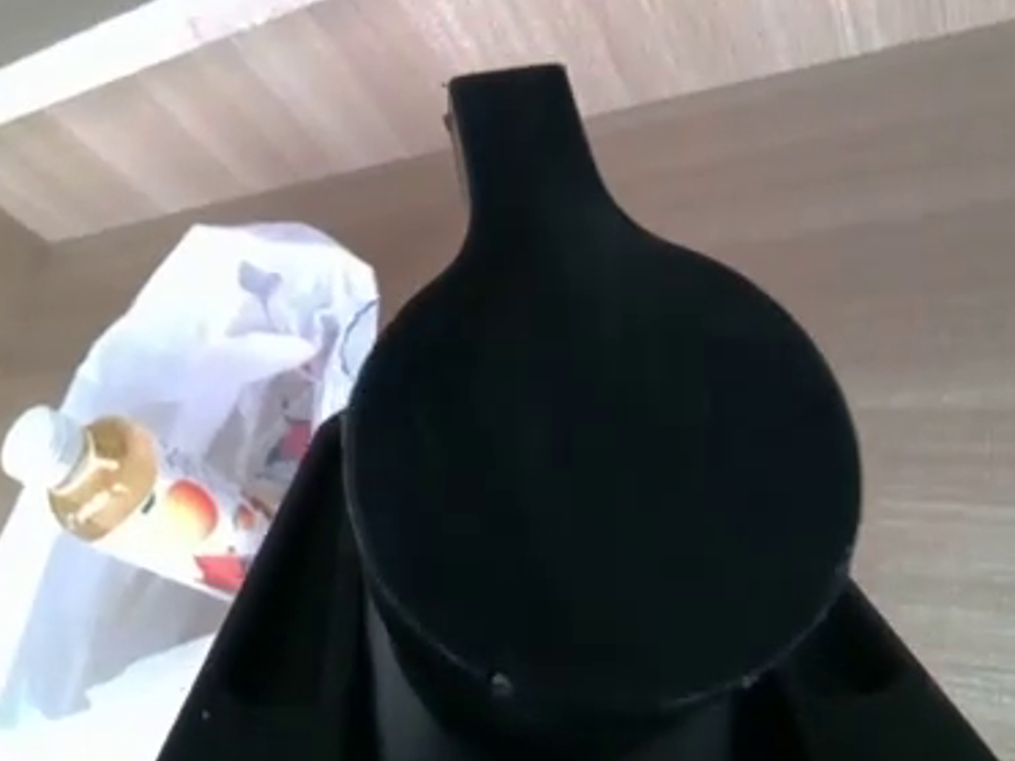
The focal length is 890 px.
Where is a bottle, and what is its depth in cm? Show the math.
Pixel: (143, 503)
Opposite edges: (101, 548), (161, 446)
Apparent span = √((161 − 101)² + (548 − 446)²) = 118 px
Actual span ≈ 6.2 cm
Depth = focal length × actual span / apparent span = 890 × 6.2 / 118 = 46.8 cm
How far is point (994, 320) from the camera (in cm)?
39.8
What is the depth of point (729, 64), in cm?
48.8
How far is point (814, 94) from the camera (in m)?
0.489
